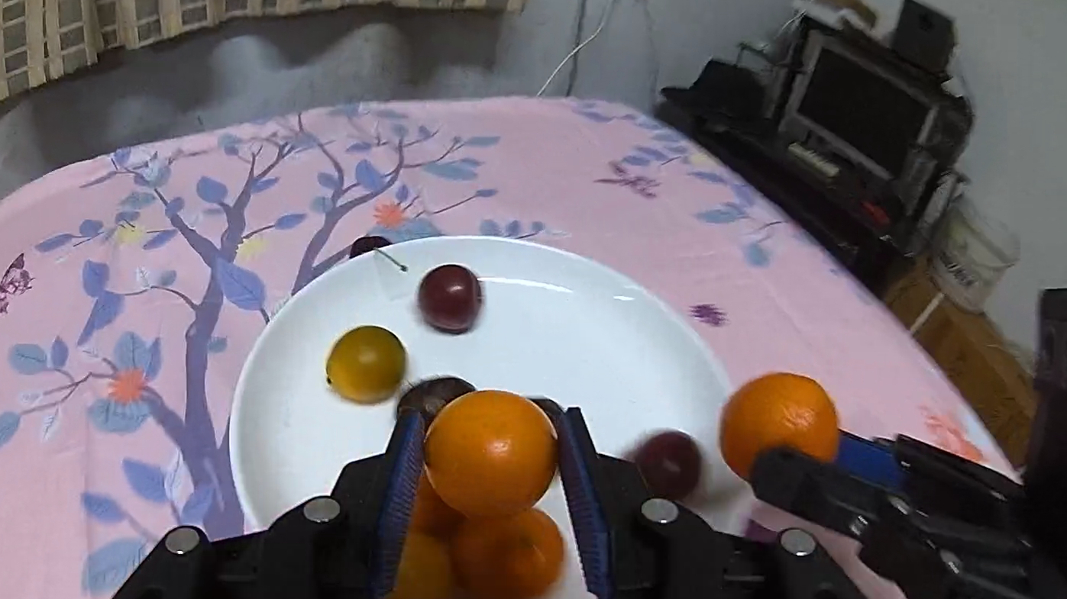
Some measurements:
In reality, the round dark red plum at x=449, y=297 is 37mm wide.
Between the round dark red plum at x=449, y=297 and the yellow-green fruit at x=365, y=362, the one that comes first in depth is the yellow-green fruit.
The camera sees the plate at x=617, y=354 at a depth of 278mm.
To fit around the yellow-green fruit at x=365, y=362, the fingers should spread 40mm.
